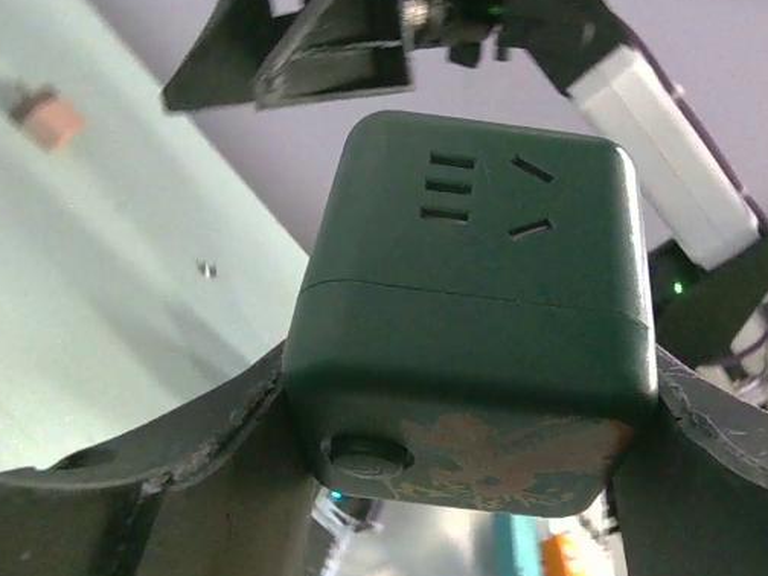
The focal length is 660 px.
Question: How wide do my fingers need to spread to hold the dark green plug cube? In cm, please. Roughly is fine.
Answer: 5

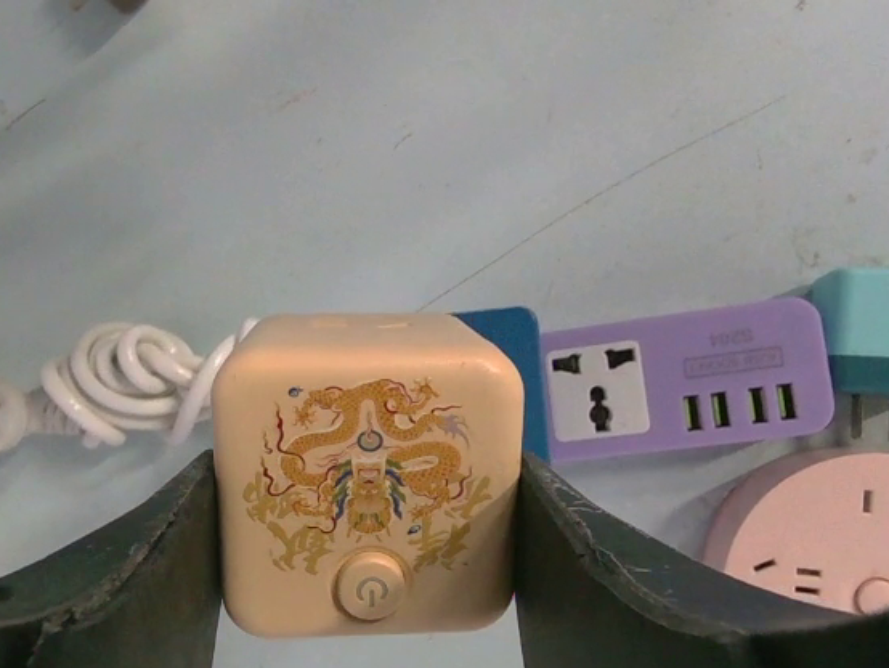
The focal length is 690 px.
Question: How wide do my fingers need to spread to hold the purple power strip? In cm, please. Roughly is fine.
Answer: 5

